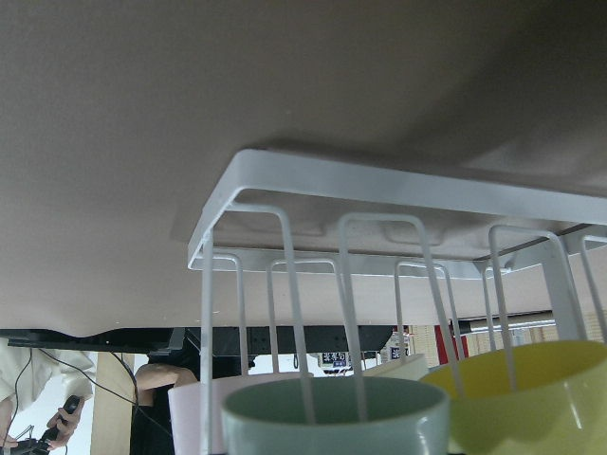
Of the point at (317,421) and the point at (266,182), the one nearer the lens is the point at (266,182).
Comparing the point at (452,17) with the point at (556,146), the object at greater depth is the point at (556,146).
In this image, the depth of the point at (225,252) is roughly 268 millimeters.
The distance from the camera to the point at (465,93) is 129 millimeters.
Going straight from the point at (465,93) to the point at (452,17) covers 33 millimeters.
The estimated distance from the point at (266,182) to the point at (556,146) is 108 millimeters.
